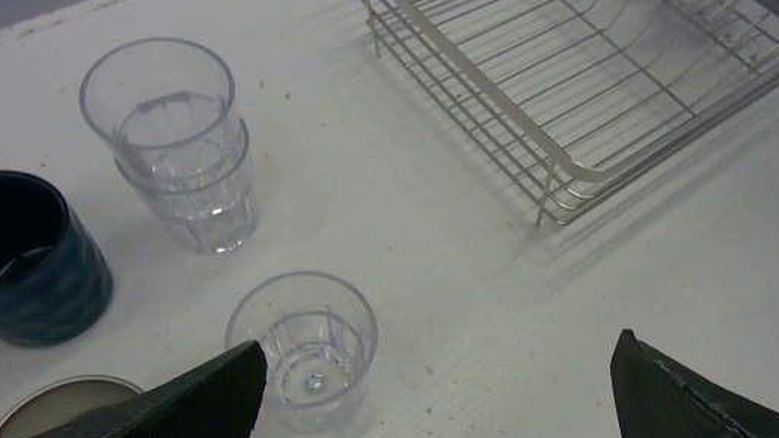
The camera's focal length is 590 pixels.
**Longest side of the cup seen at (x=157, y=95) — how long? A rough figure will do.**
147 mm

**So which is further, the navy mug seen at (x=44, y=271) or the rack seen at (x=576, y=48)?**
the rack

